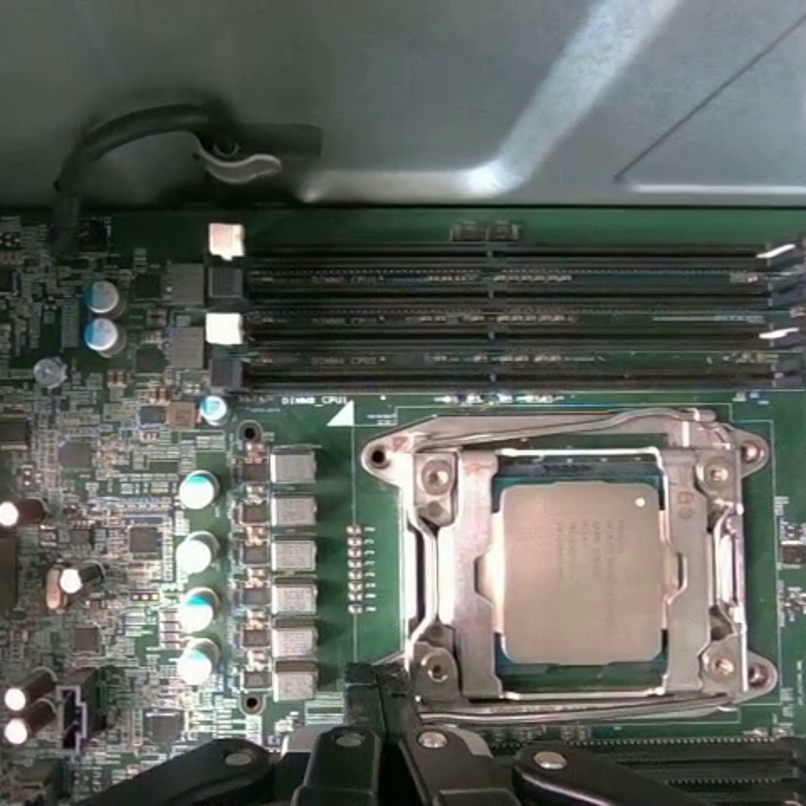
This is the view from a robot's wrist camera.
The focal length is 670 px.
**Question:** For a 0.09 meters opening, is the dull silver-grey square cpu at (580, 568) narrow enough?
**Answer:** Yes.

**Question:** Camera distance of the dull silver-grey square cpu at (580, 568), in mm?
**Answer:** Approx. 158 millimeters.

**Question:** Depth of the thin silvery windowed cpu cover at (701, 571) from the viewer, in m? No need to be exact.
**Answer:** Approx. 0.16 meters.

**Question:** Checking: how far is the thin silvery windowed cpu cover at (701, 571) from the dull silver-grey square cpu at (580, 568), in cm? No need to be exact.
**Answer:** Approx. 3 centimeters.

